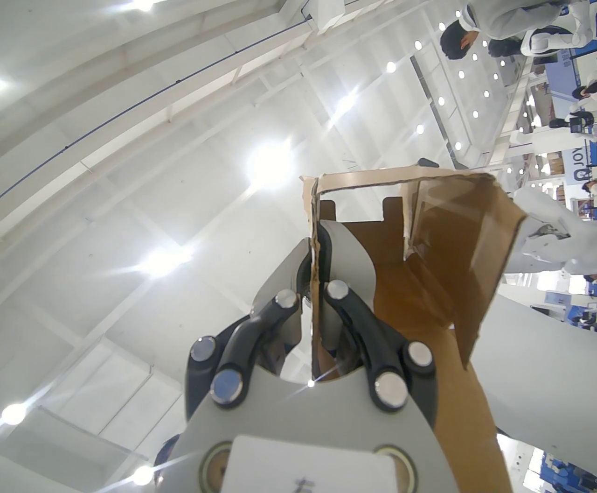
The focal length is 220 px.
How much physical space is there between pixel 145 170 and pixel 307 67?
3.386 m

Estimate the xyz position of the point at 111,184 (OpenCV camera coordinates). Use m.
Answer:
(-2.837, -0.723, 3.034)

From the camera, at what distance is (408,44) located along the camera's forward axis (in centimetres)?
481.9

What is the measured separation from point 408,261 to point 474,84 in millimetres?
7702

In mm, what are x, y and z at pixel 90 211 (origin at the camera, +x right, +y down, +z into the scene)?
(-3068, -323, 2929)

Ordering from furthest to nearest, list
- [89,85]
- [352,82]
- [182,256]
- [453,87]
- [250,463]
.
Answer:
1. [453,87]
2. [352,82]
3. [182,256]
4. [89,85]
5. [250,463]

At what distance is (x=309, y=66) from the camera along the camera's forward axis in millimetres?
4105

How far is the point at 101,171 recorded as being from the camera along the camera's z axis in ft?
9.265

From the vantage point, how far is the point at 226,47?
10.732 feet

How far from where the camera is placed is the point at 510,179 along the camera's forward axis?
16.992 feet

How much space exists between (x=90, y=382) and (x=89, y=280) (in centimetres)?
171.4

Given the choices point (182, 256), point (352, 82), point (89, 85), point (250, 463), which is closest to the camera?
point (250, 463)

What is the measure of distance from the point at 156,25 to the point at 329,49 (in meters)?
3.003

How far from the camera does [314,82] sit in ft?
13.660

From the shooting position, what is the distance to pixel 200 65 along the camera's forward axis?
313.5 cm

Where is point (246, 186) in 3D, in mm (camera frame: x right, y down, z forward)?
(-1056, -865, 3969)

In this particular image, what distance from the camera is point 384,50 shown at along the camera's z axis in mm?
4619

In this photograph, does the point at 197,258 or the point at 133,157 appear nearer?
the point at 133,157

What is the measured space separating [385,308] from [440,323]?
0.038 metres

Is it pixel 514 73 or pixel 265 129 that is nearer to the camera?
pixel 265 129

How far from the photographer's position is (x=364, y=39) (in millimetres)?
4423

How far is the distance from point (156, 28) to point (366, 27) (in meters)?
4.008

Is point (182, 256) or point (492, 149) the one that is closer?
point (182, 256)
